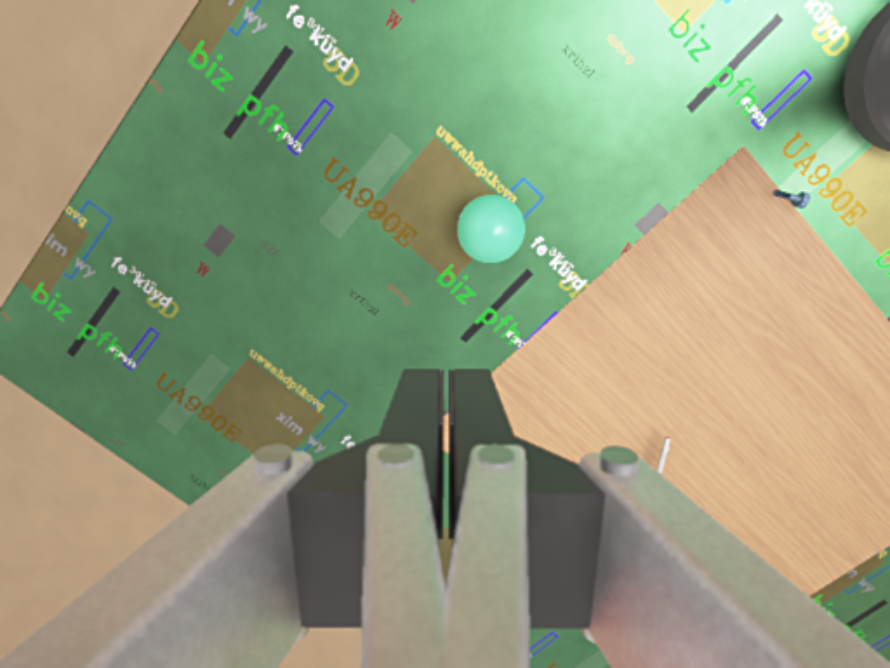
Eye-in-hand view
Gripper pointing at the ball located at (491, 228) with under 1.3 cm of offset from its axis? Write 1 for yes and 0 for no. 0
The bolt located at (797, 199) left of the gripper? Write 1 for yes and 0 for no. 0
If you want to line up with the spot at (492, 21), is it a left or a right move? Right, as far as I can tell.
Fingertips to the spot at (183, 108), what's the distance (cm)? Close to 32 cm.
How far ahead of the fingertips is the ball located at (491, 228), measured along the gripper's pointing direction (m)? About 0.23 m, forward only.
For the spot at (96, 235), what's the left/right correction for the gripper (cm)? Looks like 23 cm left.
